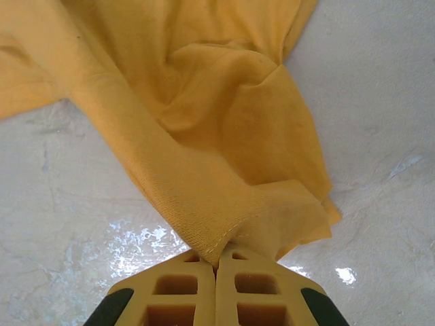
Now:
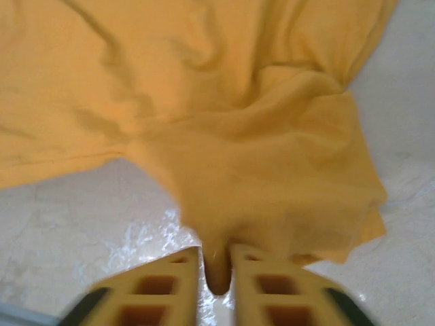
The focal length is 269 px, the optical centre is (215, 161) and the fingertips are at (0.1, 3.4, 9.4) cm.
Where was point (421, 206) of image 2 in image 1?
[397, 187]
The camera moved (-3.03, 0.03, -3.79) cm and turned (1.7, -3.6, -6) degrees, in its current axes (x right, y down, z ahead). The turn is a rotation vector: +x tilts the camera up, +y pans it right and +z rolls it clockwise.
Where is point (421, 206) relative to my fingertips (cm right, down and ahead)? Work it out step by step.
Same point in image 1: (397, 187)
Lens distortion: small
Corrected for the turn = (397, 187) rotated by (-1.7, 3.6, 6) degrees = (419, 217)
Disparity in y = 217 - 206 = 11 px
Pixels from centre = 217 - 161 = 56 px
Depth = (focal length * move down - pixels from centre * move ahead) / disparity = (269 * 0.03 - 56 * (-3.79)) / 11 = (8.07 - (-212.24)) / 11 = 220.31 / 11 = 20.0 cm
Right of the camera ≈ 15.5 cm
Down from the camera ≈ 3.4 cm
Offset = (right, down, depth) - fingertips = (15.5, 3.4, 20.0) - (0.1, 3.4, 9.4) = (15.4, 0.0, 10.6) cm
If I closed now, would that point be between the fingertips? no
